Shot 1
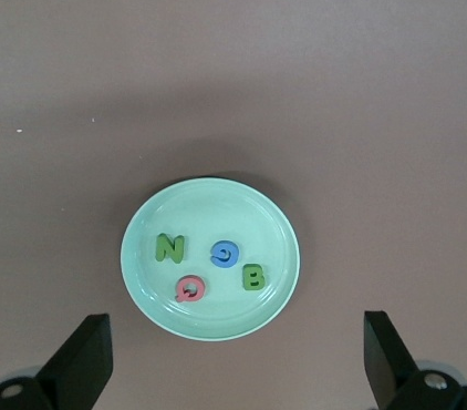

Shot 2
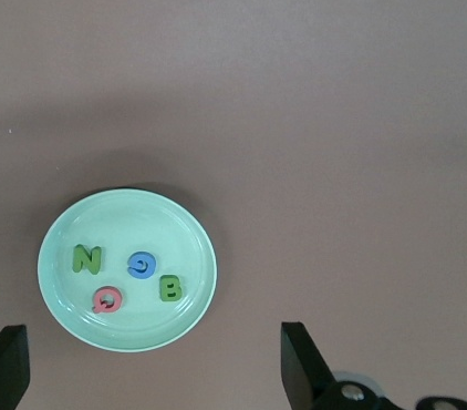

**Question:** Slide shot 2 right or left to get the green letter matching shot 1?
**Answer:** right

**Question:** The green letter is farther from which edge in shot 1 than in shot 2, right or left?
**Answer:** left

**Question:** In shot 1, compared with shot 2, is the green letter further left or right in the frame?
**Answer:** right

